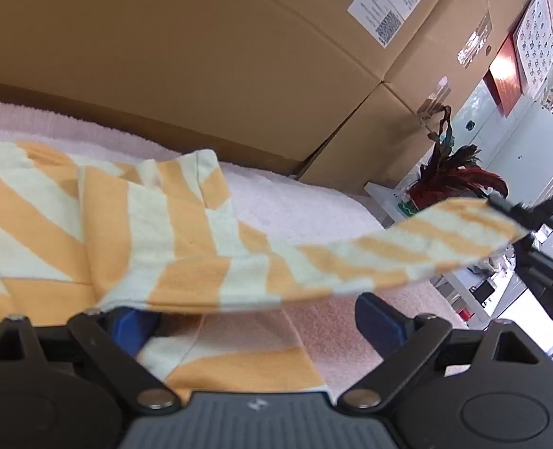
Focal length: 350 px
Prompt: How far does the camera sit from pixel (331, 140)?
Response: ~16.6 in.

Prompt: Depth reading at the orange-and-white striped garment located at (14, 236)?
Response: ~5.2 in.

Prompt: How far is the orange-and-white striped garment located at (14, 236) from pixel (271, 97)?
Response: ~10.3 in.

Prompt: Is pixel (264, 16) nearer to the point the photo was taken from than pixel (225, 105)? Answer yes or no.
Response: Yes.

Prompt: What's the z-distance of pixel (119, 265) from the camera?
Response: ~5.7 in.

